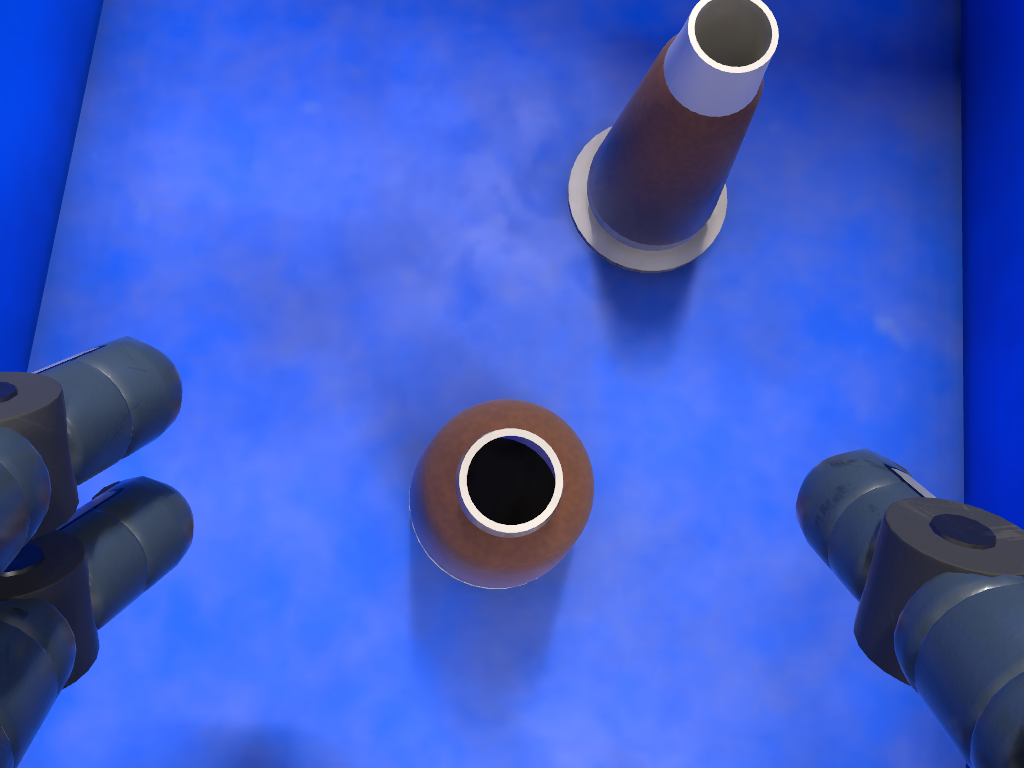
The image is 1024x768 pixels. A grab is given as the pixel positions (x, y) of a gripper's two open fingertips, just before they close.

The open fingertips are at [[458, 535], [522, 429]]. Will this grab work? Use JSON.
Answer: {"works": false, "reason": "too_narrow"}

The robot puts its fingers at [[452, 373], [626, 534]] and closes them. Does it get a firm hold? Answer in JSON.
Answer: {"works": true}

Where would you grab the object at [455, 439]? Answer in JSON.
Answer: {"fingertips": [[411, 417], [597, 564]]}

